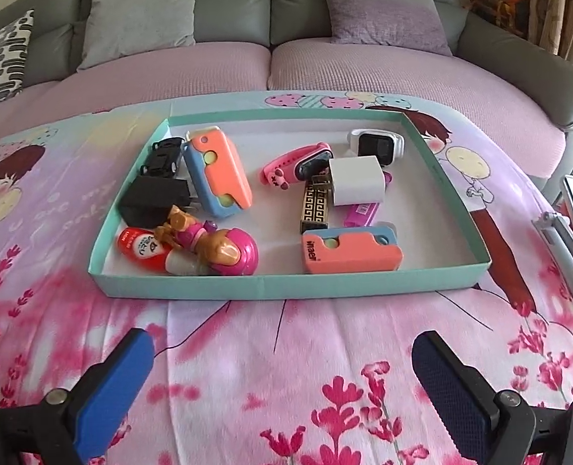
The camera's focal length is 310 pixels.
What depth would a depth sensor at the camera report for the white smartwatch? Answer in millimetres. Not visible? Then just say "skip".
~297 millimetres
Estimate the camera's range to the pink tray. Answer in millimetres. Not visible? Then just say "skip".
skip
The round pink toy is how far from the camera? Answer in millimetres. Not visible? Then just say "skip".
~190 millimetres
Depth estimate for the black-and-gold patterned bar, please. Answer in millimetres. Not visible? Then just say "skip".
~247 millimetres
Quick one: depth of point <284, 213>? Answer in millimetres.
~261 millimetres
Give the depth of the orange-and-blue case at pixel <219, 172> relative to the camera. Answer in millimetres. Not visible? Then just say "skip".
~239 millimetres
